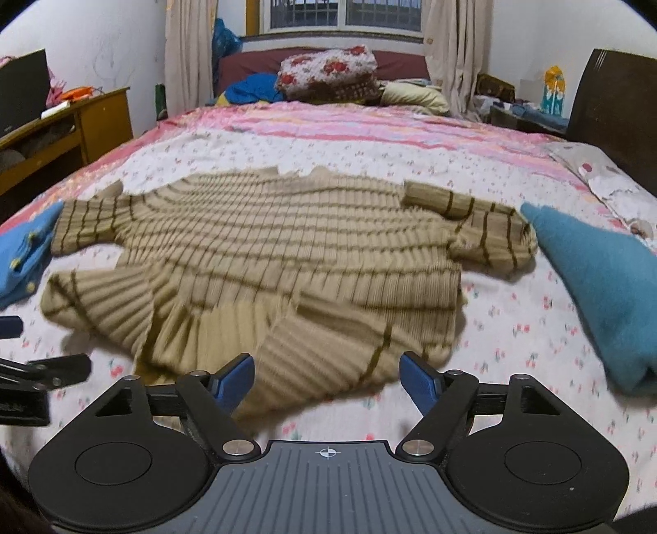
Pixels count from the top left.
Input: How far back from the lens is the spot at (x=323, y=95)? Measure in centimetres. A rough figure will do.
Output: 157 centimetres
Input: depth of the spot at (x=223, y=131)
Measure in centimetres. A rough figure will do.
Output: 66 centimetres
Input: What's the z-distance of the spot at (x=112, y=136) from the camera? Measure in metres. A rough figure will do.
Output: 1.13 metres
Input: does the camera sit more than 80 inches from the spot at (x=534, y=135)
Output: no
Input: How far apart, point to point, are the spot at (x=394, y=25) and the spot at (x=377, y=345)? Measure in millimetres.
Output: 2574 millimetres
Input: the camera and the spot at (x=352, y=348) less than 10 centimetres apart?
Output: no
